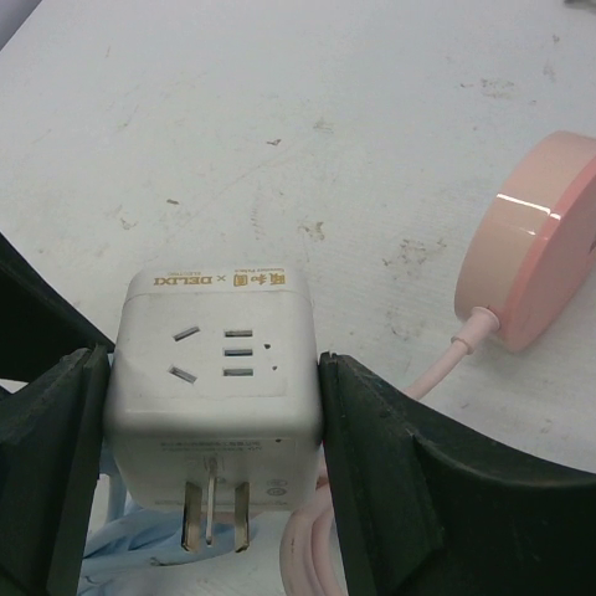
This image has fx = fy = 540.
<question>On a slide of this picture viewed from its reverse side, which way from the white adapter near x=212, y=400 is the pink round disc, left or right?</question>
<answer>Left</answer>
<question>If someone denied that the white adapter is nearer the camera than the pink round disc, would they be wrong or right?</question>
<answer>Wrong</answer>
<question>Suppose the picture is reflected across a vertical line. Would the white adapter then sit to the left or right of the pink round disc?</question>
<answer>Right</answer>
